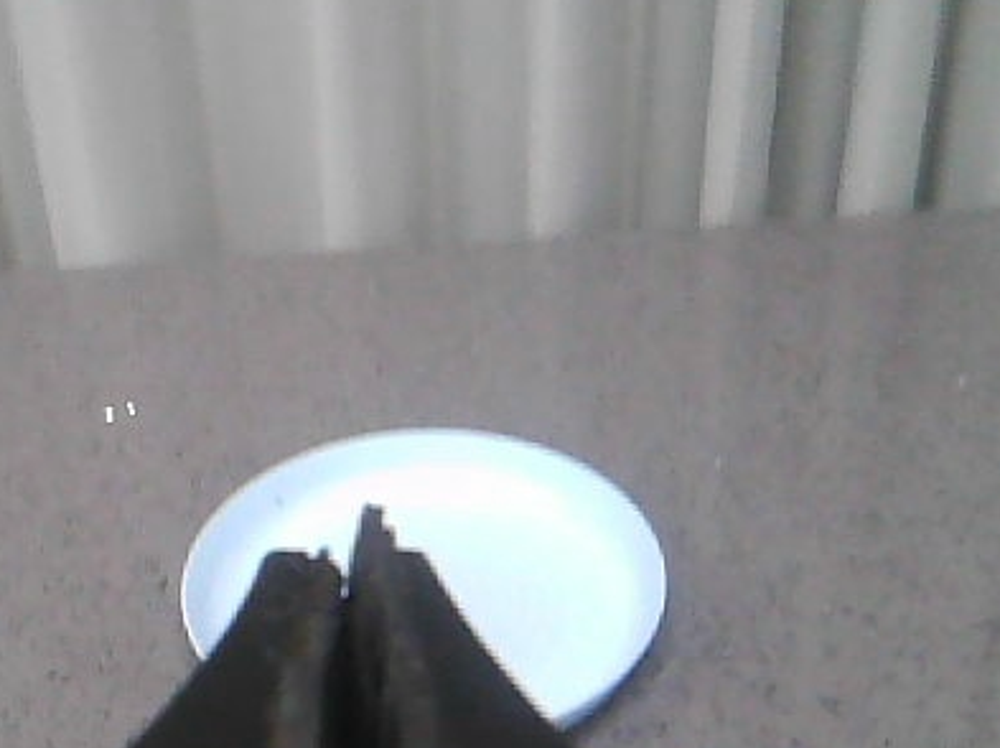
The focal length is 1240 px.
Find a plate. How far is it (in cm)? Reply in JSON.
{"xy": [606, 563], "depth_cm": 50.1}
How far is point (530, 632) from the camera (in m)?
0.477
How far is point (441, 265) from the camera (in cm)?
75.8
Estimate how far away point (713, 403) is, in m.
0.602
